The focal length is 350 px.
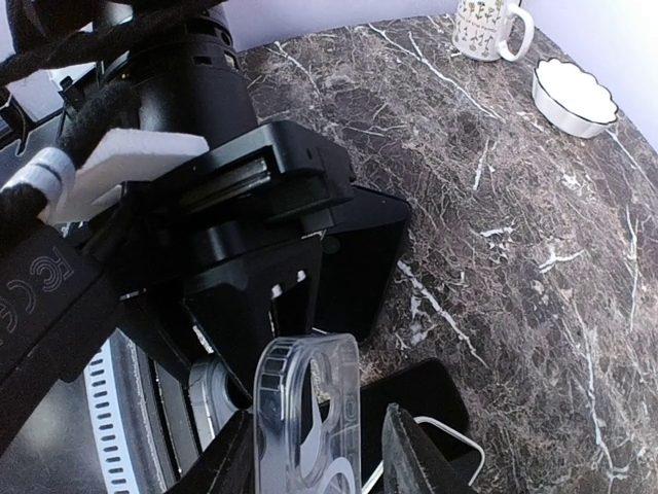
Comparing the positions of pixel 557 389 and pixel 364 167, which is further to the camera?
pixel 364 167

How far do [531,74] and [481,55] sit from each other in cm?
9.1

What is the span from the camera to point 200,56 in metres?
0.10

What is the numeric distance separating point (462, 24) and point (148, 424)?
62.9 cm

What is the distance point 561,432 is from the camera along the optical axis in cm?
23.6

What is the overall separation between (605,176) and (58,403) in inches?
27.56

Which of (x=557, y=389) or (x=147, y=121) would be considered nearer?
(x=147, y=121)

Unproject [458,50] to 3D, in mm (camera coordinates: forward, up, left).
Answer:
(469, 311, -219)

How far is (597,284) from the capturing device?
29.3 centimetres

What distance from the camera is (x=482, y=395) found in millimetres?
262

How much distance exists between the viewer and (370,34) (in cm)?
49.4

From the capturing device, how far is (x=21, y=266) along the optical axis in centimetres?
4.1

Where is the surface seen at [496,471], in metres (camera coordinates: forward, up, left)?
(0.231, -0.189, -0.150)

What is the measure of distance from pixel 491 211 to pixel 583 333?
161 millimetres

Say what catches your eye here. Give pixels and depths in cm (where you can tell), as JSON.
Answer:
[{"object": "dark slab", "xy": [419, 393], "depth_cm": 25.9}, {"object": "clear case", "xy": [306, 407]}]

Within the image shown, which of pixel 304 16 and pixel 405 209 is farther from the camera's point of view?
pixel 304 16

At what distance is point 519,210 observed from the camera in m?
0.34

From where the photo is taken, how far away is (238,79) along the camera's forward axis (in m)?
0.11
